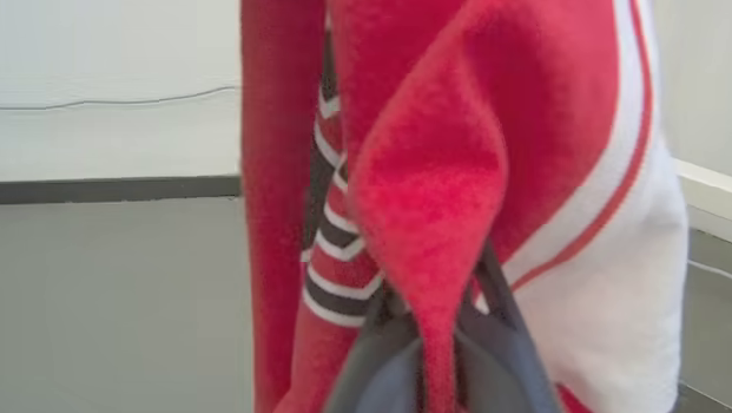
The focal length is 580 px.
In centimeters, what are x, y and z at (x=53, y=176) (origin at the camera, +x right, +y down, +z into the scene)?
(-57.5, -5.6, 111.6)

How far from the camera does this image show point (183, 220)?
1.03m

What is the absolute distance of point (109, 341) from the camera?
0.80 metres

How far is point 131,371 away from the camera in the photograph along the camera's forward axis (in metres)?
0.75

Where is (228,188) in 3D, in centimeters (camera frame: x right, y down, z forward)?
(-25.6, -3.5, 111.2)

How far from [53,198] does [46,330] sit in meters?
0.35

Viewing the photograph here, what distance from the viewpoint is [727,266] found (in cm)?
81.2

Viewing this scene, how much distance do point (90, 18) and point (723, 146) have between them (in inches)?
40.73

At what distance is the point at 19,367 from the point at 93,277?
175mm

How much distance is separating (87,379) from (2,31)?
0.59m

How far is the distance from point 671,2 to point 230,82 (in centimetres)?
73.2

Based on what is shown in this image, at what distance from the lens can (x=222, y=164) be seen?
111.8 centimetres

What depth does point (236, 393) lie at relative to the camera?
722 mm

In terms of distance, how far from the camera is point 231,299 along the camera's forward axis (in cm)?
86.1

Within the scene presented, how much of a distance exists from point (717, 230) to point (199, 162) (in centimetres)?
92.0

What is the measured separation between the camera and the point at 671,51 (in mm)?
857

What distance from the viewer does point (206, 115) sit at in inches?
41.59

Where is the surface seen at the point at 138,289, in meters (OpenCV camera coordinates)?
(-0.330, 0.122, 0.879)
